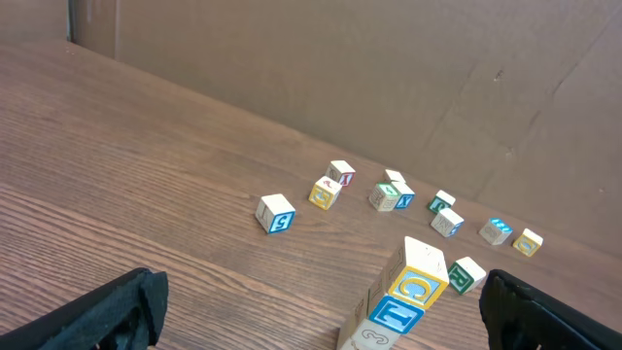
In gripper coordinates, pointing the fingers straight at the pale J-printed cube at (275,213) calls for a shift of 3.9 cm left and 11.3 cm down.
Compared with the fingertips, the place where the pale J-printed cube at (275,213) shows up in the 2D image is higher.
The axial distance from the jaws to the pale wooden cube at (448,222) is 32.3 cm.
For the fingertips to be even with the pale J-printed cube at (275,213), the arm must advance 21.5 cm.
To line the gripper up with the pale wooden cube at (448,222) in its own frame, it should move 20.4 cm right and 19.8 cm down.
